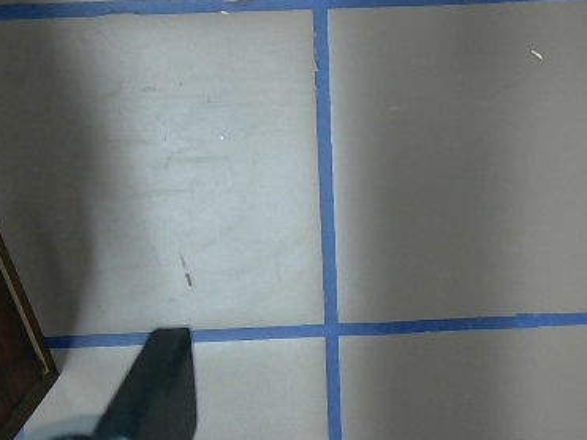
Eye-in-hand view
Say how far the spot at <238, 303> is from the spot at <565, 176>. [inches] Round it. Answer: 10 in
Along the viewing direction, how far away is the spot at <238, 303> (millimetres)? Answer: 541 mm
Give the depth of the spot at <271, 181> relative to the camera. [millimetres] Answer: 513 mm
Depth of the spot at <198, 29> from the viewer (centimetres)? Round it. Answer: 48 cm
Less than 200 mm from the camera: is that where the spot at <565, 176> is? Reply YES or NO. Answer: NO
